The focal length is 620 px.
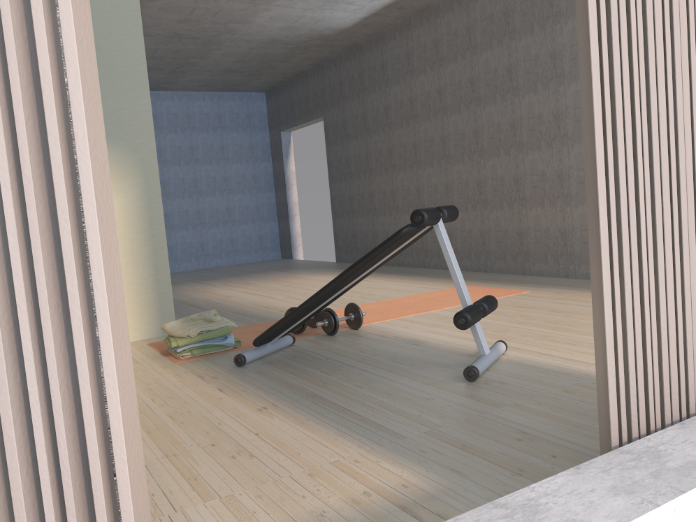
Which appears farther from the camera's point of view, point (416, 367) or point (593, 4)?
point (416, 367)

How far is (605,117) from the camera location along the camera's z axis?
4.05ft

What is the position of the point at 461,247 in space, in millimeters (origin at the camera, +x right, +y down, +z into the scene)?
(1188, -146, 6493)

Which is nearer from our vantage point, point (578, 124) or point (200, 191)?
point (578, 124)

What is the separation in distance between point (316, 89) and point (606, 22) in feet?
25.7

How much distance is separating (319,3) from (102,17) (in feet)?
8.40

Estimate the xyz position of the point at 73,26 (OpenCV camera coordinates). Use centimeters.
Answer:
(-33, -28, 73)

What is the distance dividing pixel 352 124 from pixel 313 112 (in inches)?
43.2

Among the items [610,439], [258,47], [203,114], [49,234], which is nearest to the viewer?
[49,234]

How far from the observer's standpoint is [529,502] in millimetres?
1059

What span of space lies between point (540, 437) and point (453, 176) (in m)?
4.72

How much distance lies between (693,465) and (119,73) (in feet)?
13.1

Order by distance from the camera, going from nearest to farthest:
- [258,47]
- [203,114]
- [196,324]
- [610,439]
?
[610,439] < [196,324] < [258,47] < [203,114]

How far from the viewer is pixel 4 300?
719mm

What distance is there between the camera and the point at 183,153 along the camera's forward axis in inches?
378

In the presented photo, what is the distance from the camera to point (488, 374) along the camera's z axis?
8.92ft

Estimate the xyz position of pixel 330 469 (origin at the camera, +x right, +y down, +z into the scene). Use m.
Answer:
(-0.05, 0.63, 1.88)

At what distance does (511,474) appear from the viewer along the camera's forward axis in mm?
1747

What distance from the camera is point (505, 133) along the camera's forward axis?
5.77m

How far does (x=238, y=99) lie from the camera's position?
32.9 feet

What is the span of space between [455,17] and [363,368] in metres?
4.42

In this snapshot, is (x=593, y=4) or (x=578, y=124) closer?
(x=593, y=4)

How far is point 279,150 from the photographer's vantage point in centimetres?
1005
